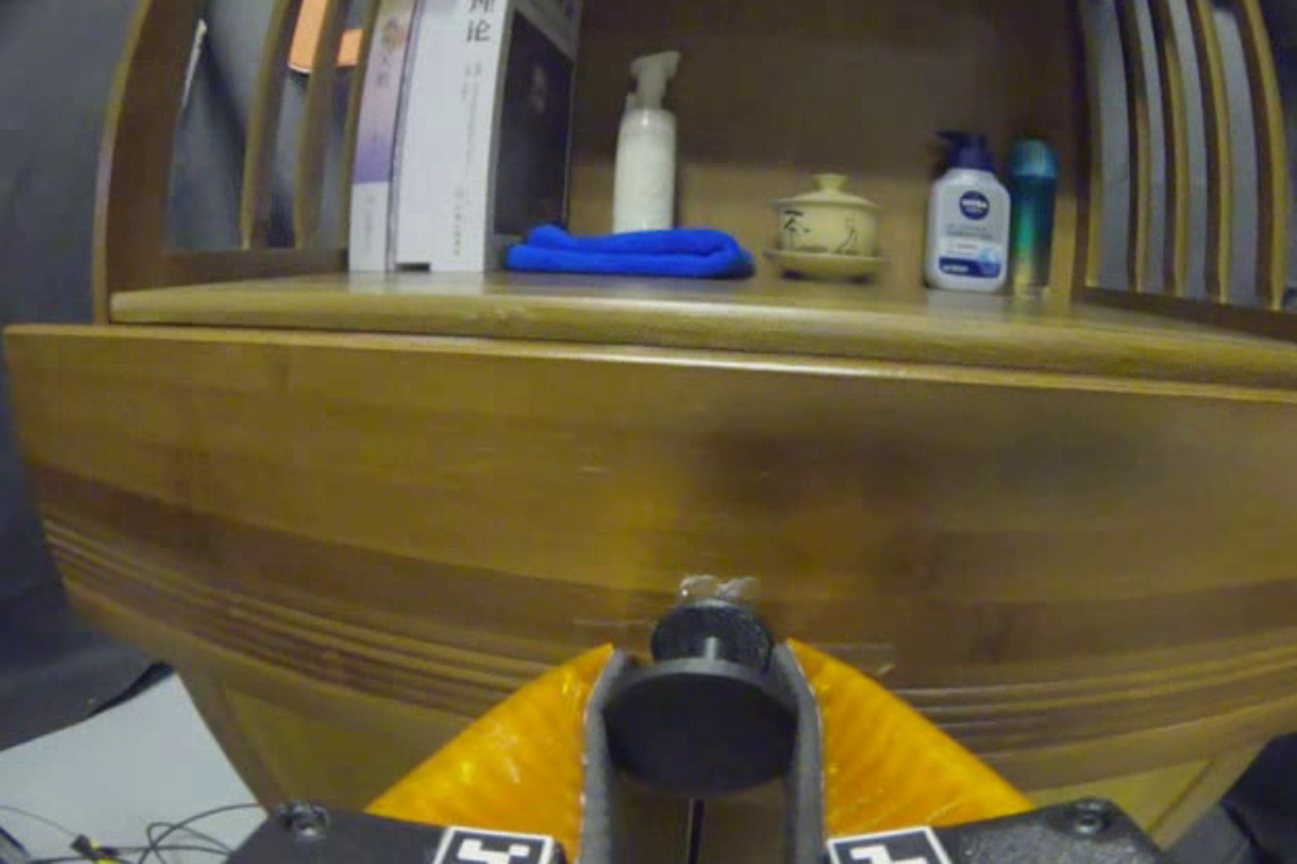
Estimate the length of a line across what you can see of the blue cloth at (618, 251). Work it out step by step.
True size ≈ 13.9 cm
Endpoints: (511, 247), (747, 256)
Size in pixels = √((747 - 511)² + (256 - 247)²) = 236 px
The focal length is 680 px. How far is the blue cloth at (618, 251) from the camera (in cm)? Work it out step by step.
Distance = focal length × true size / size in pixels = 680 × 13.9 / 236 = 40.1 cm
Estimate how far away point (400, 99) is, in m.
0.351
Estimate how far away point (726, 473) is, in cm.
13.6
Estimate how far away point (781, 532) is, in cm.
13.7
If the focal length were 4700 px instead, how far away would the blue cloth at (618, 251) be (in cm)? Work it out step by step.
Distance = focal length × true size / size in pixels = 4700 × 13.9 / 236 = 276.8 cm
